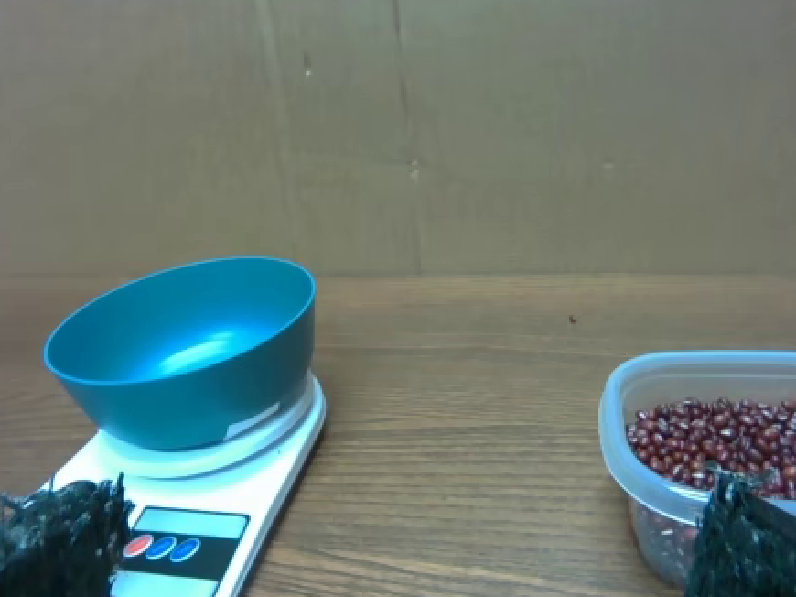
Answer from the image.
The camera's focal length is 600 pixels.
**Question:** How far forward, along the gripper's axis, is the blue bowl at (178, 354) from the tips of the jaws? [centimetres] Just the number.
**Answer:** 31.0

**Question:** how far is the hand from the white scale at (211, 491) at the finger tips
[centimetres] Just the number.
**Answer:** 28.4

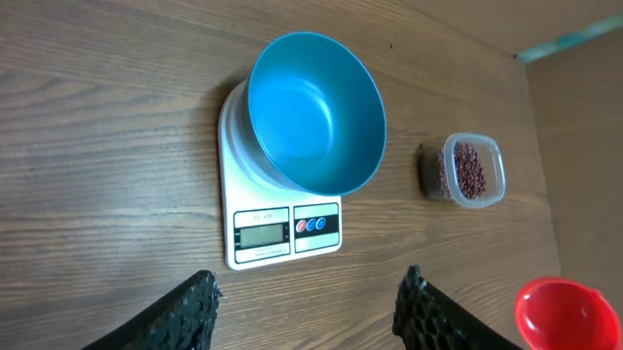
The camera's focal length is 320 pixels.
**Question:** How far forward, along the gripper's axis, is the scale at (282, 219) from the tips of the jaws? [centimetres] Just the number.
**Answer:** 23.2

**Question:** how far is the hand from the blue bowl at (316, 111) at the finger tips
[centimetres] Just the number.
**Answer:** 30.7

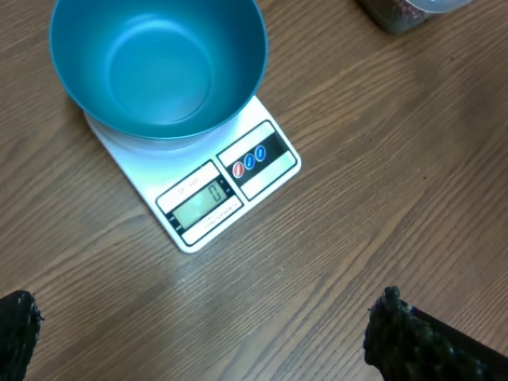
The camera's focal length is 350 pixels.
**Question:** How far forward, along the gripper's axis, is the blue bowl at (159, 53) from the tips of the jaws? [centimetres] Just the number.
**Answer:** 27.9

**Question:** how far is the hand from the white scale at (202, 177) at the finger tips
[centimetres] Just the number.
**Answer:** 24.1

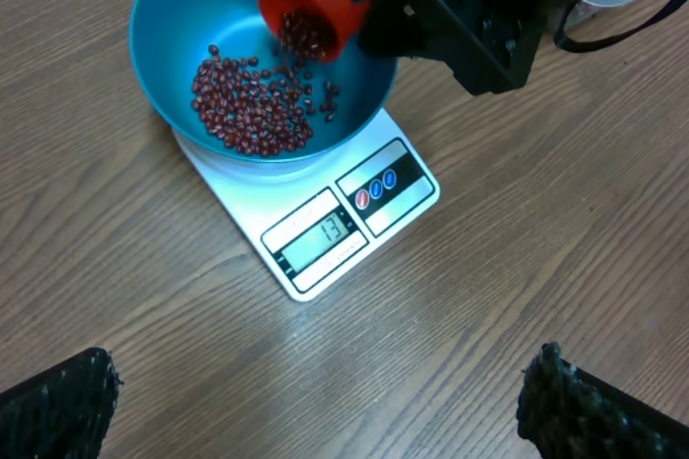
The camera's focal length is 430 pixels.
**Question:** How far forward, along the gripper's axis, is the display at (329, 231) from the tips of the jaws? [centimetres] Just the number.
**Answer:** 22.4

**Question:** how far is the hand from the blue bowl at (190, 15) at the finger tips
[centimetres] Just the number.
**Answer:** 29.2

